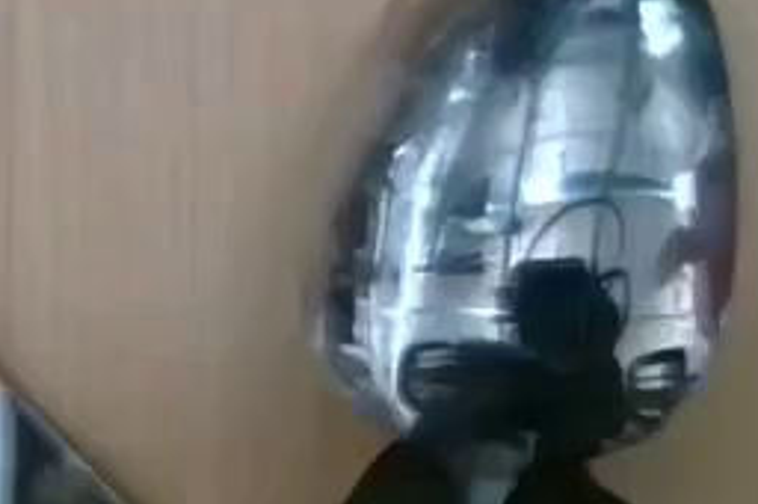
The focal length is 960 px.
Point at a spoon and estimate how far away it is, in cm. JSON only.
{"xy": [537, 217], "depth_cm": 8.5}
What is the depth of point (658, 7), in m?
0.084
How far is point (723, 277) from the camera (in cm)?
8.8
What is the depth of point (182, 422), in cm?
9.3
